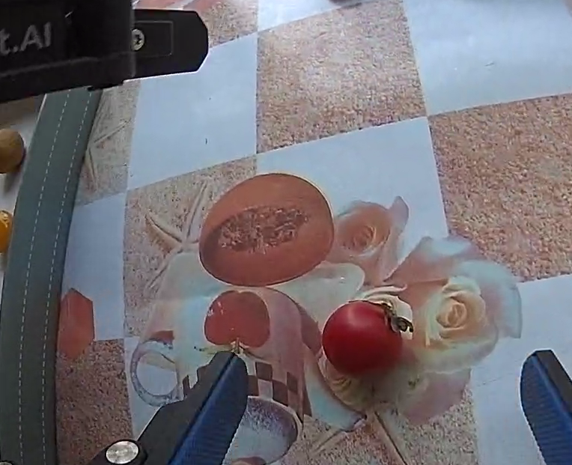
Could you estimate how far the point at x=492, y=279 is from the camera? (in inches) Answer in JSON.
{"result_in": 5.2}

Compute the depth of the red cherry tomato in camera coordinates. (in inches) Answer in JSON.
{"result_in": 4.9}

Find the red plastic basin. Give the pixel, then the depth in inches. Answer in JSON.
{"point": null, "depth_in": null}

What's the distance to the point at x=360, y=397 from the camera position? (in inches) Answer in JSON.
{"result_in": 5.5}

